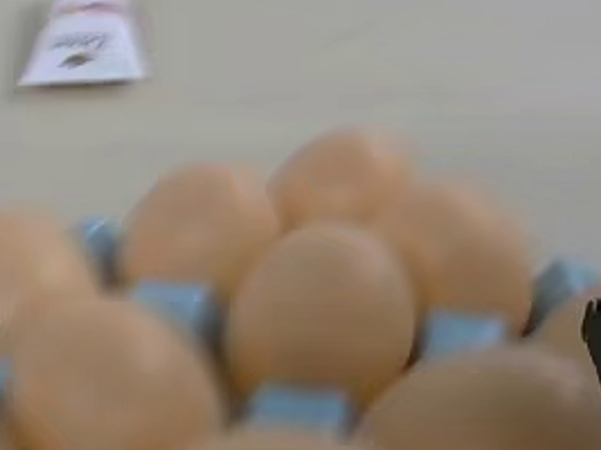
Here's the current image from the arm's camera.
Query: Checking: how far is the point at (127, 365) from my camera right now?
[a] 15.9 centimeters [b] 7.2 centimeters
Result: a
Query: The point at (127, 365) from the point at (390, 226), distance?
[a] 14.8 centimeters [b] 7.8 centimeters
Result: b
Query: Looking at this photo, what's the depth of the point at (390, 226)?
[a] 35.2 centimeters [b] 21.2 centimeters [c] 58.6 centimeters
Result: b
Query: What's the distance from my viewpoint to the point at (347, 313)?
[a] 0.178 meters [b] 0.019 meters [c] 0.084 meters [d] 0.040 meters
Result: a
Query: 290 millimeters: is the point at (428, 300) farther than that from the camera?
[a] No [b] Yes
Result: a
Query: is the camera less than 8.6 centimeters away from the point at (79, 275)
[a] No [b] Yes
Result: a
